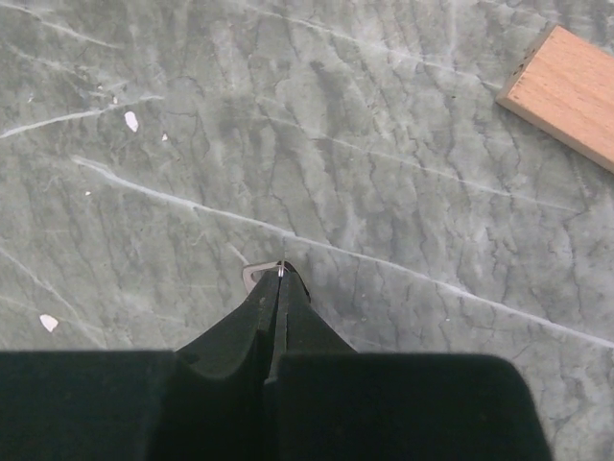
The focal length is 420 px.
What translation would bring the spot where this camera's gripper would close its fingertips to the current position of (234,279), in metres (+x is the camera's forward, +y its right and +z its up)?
(0.026, -0.021, -0.003)

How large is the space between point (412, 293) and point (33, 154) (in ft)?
0.560

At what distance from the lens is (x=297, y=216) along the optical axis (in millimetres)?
165

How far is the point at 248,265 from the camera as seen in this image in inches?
6.81

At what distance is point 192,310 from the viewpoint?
0.596 ft

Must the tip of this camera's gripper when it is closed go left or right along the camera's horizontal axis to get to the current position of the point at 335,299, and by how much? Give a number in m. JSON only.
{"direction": "right", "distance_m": 0.021}

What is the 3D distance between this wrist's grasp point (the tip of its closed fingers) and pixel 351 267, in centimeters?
3.3

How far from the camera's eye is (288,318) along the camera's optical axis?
0.098m

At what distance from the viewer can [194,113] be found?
0.162m

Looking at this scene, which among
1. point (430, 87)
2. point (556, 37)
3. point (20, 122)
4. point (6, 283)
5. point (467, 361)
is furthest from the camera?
point (6, 283)

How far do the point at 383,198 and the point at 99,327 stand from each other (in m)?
0.142

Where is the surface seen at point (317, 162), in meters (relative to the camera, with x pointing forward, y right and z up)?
(0.159, 0.004, 0.026)

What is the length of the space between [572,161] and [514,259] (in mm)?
39

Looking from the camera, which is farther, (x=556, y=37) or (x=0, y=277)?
(x=0, y=277)

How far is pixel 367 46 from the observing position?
0.147m

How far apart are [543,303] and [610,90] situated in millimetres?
77

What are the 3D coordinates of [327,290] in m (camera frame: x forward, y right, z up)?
(0.170, 0.008, -0.024)

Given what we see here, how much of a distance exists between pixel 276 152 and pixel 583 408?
0.157m

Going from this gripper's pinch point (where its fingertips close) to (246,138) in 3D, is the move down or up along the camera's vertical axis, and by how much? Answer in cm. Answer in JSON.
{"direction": "up", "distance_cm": 5.4}

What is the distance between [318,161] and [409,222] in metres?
0.042

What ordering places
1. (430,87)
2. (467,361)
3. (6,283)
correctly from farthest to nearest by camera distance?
(6,283) → (430,87) → (467,361)

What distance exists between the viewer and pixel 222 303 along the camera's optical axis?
0.179 m

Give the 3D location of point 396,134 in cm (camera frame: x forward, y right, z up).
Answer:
(15.3, 3.3, 3.5)

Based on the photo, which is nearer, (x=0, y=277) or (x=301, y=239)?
(x=301, y=239)

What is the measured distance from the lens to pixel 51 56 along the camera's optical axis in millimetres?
165

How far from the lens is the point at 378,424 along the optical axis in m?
0.030

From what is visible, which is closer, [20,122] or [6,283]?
[20,122]
